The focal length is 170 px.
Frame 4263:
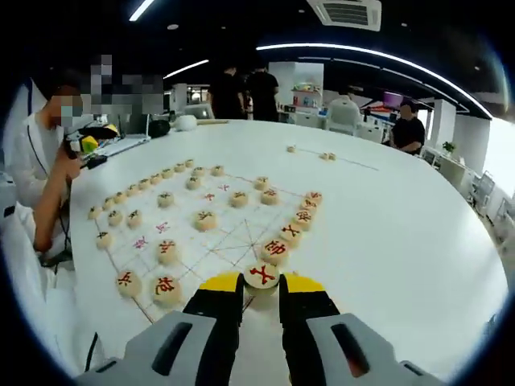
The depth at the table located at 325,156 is 0.427 m.
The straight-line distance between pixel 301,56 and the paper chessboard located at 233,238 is 5.615 m.
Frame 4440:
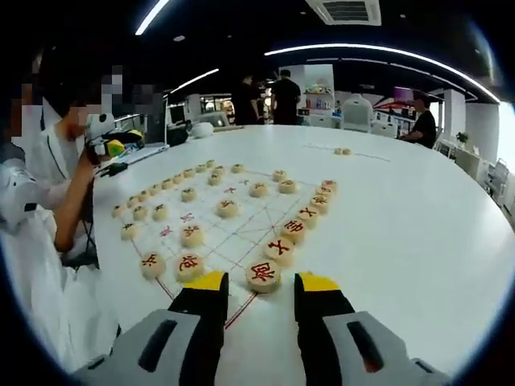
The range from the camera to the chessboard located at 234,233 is 0.181 m.
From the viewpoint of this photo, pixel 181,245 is 0.168 m away.
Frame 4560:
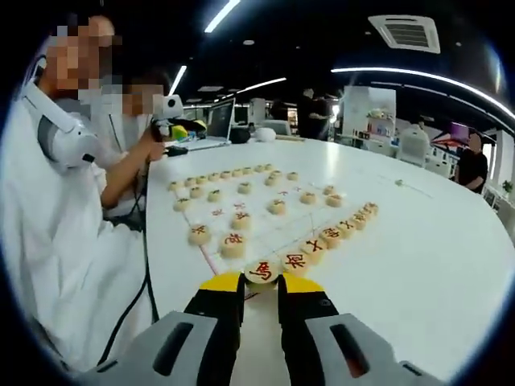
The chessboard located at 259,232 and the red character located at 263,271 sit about 0.090 m from each other.
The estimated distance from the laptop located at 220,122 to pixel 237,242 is 0.917 m.
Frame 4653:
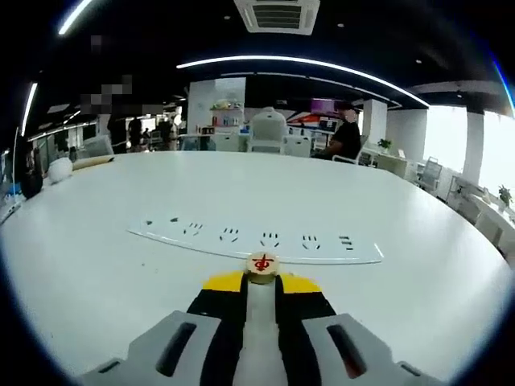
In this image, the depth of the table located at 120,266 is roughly 0.107 m.
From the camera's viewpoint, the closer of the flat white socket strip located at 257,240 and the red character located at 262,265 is the red character.
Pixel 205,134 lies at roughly 2.892 m from the camera.
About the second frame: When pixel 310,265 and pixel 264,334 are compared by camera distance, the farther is pixel 310,265.
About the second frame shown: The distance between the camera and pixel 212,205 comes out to 0.237 m.
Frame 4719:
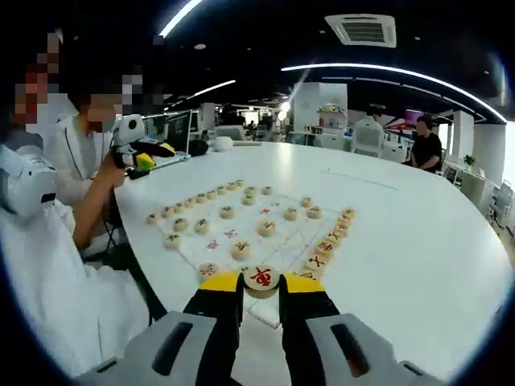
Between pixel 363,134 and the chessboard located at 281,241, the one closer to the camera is the chessboard located at 281,241.
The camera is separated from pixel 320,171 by 0.557 m.
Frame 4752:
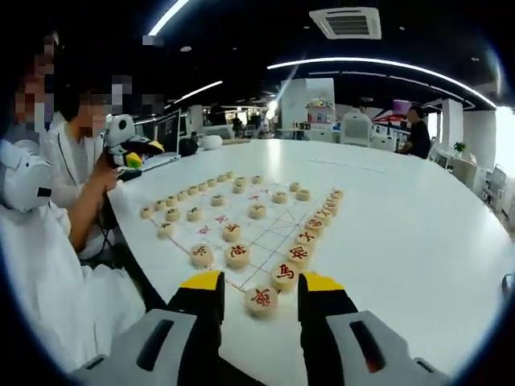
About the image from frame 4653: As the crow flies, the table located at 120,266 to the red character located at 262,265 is 0.131 m.
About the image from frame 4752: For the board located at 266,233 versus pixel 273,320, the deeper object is the board located at 266,233.
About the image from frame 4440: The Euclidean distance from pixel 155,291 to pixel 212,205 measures 0.146 m.
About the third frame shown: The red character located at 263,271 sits 0.109 m from the camera.
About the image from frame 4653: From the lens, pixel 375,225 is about 0.200 m away.
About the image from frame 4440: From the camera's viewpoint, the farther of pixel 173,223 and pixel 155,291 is pixel 173,223.
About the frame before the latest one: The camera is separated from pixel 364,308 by 0.121 m.
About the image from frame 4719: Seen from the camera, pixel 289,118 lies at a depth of 4.639 m.
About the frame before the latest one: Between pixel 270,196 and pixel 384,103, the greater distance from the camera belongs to pixel 384,103.
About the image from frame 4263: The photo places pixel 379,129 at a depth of 2.323 m.
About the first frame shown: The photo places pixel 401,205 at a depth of 0.236 m.
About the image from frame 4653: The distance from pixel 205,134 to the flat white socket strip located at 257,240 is 3.125 m.
